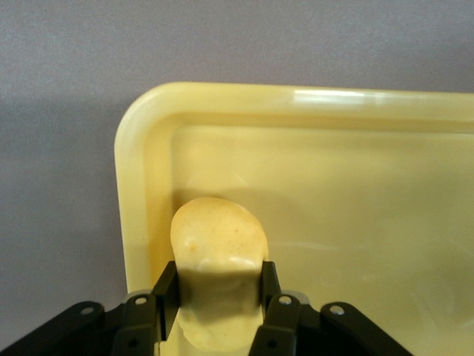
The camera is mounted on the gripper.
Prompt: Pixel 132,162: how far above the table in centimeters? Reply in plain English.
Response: Its height is 2.0 centimetres.

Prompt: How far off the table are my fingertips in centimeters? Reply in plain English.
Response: The tips are 4.4 centimetres up.

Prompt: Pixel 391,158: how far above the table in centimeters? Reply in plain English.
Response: Its height is 0.0 centimetres.

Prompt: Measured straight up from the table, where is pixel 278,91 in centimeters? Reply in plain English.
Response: Its height is 2.5 centimetres.

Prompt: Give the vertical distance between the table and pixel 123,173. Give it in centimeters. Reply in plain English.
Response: It's 2.1 centimetres up.

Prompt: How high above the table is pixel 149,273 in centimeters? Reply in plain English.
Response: It's 1.9 centimetres up.

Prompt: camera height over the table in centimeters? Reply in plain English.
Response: The camera is at 18.2 centimetres.

